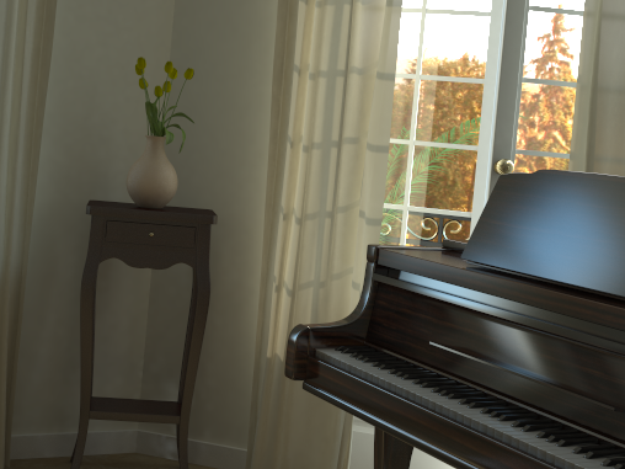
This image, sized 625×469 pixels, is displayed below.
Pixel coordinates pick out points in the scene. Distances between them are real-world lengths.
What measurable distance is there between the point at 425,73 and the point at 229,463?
190 cm

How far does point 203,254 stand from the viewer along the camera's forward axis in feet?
14.3

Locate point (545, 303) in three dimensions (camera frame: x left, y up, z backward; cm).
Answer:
(-56, -16, -267)

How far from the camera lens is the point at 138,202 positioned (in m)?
4.41

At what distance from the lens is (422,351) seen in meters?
3.08

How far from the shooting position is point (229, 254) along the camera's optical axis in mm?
4739

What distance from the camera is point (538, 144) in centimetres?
445

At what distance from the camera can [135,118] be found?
472 centimetres

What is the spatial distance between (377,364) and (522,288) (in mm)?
525

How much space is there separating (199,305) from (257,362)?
39 centimetres

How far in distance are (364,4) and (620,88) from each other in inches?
40.8

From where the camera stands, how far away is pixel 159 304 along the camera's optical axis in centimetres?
484

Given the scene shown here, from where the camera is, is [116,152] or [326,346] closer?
[326,346]

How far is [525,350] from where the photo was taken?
2737 mm

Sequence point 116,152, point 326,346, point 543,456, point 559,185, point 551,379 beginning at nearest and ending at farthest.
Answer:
point 543,456 < point 551,379 < point 559,185 < point 326,346 < point 116,152

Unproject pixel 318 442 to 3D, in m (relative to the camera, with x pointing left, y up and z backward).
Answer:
(-0.02, -0.85, -4.58)

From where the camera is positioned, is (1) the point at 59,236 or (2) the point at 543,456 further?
(1) the point at 59,236

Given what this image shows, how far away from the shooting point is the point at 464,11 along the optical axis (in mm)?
4712

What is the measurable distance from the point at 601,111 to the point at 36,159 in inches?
86.6

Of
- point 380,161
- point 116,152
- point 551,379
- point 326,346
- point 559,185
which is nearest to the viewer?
point 551,379

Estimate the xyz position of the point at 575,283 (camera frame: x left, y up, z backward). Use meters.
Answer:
(-0.63, -0.12, -2.67)

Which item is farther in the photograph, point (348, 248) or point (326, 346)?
point (348, 248)

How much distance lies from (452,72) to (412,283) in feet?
5.82
